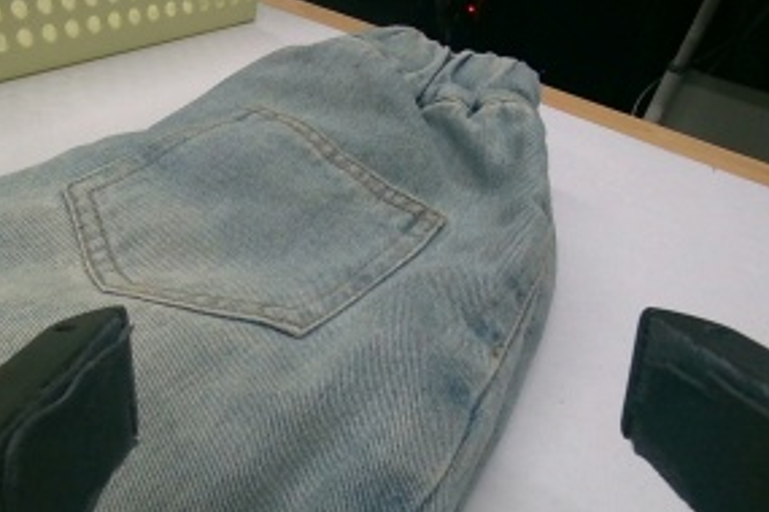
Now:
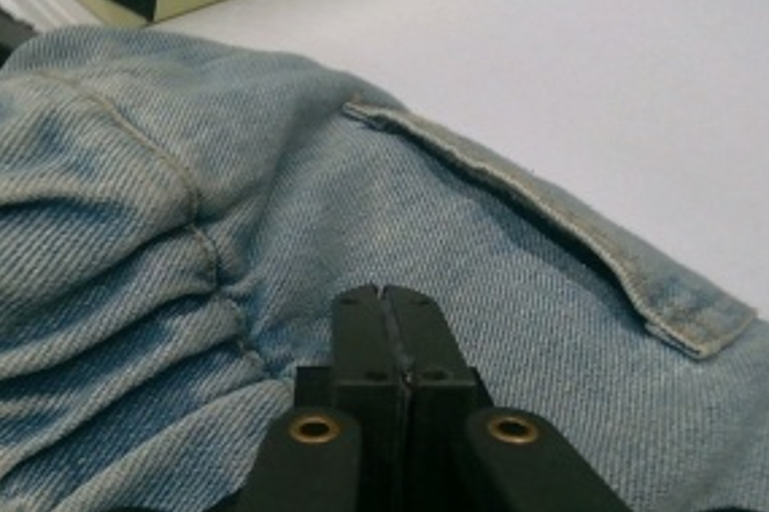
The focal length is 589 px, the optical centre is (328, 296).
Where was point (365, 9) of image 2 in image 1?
[161, 92]
